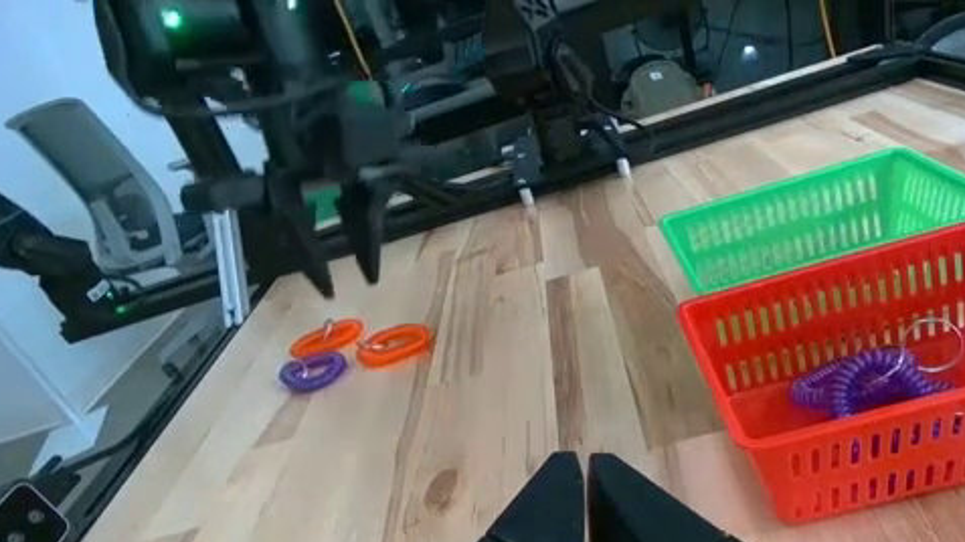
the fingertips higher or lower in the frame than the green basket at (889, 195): Lower.
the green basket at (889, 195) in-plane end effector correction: Right: 21 centimeters; up: 1 centimeter.
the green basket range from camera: 39 centimeters.
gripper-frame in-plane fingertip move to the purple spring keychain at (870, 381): It's 14 centimeters right and 5 centimeters down.
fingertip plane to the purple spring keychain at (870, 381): 17 centimeters.
